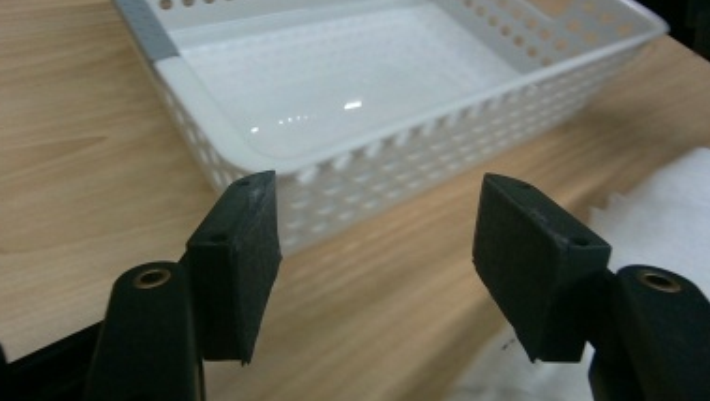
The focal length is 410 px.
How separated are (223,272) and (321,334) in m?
0.119

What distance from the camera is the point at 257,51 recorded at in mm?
282

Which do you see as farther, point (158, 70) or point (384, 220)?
point (384, 220)

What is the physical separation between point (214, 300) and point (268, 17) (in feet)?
0.924

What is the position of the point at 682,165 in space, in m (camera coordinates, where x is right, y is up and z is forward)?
(0.170, 0.018, 0.216)

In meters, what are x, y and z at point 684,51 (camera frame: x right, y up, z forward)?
(0.352, 0.160, 0.441)

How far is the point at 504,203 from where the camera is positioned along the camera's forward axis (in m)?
0.090

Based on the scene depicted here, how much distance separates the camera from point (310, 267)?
19.6 cm

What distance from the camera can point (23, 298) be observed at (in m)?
0.159

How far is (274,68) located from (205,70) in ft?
0.150

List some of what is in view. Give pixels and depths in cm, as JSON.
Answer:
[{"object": "basket", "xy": [392, 158], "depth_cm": 16.9}, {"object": "towel", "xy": [665, 210], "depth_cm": 19.0}]

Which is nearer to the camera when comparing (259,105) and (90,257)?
(90,257)

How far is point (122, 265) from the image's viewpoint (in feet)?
0.577

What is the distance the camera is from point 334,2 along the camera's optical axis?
1.082 feet

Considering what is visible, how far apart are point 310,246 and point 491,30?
0.844ft

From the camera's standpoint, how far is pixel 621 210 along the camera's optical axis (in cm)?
21.0

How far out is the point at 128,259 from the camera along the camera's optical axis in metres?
0.178
